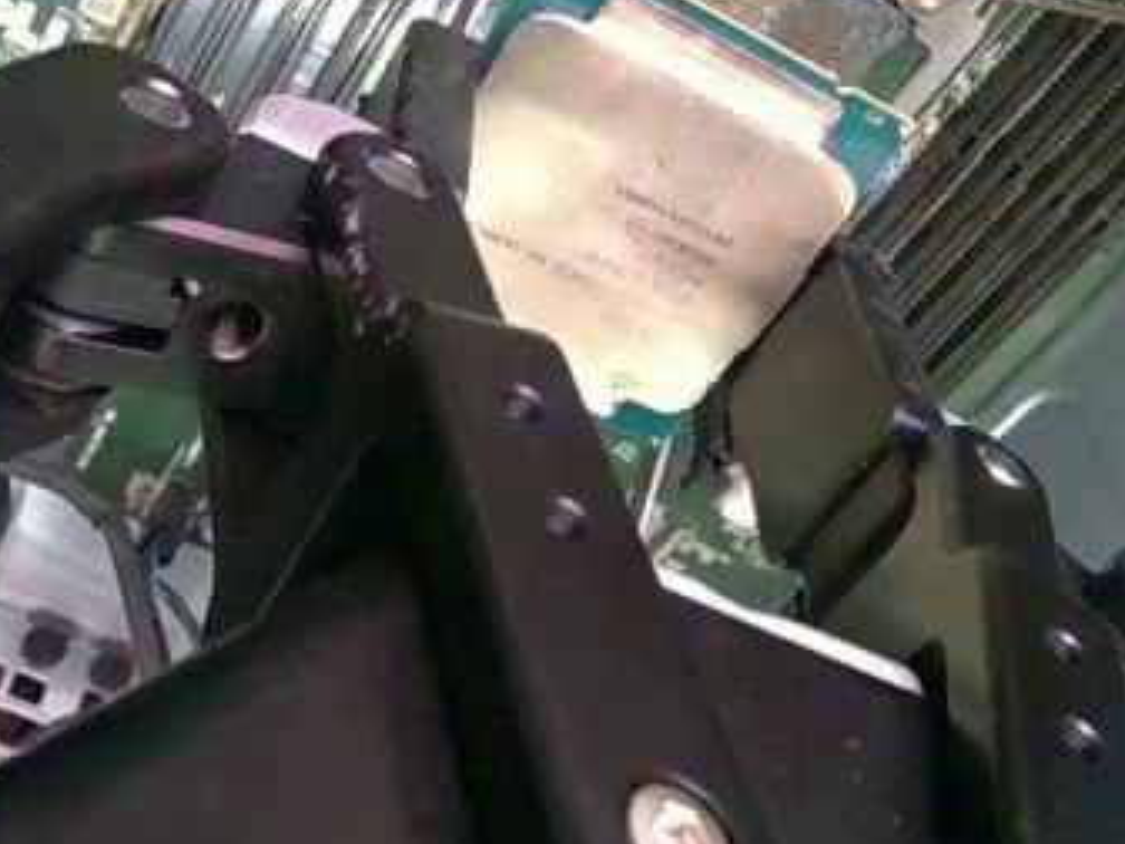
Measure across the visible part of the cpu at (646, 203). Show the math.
Physical size ≈ 4.1 cm
Edge pixels: (476, 106), (796, 289)
Size in the image = √((796 - 476)² + (289 - 106)²) = 369 px
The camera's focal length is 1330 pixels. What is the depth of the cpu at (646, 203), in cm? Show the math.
Depth = focal length · physical size / size in the image = 1330 · 4.1 / 369 = 14.8 cm
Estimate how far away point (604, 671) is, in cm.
6.8
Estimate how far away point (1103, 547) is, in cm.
21.8
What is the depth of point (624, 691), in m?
0.067
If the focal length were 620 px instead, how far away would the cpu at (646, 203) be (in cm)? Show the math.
Depth = focal length · physical size / size in the image = 620 · 4.1 / 369 = 6.9 cm
